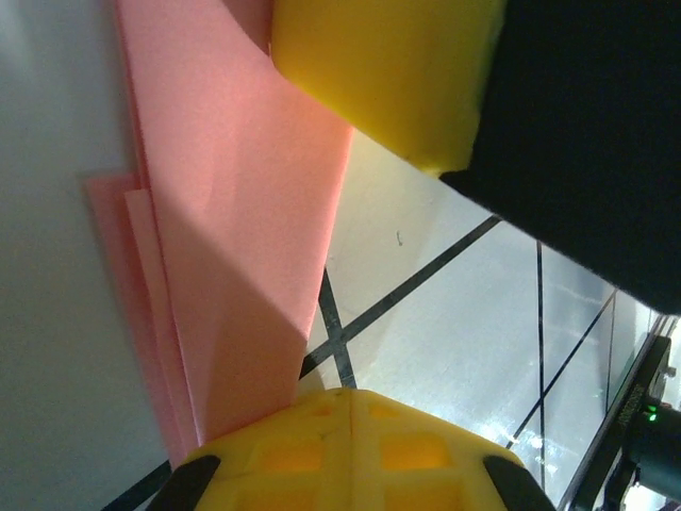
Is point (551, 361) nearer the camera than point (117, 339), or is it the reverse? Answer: Point (117, 339) is the nearer one.
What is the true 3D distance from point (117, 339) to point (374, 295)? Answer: approx 5.4 centimeters
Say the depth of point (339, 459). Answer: Somewhere near 6.4 centimeters.
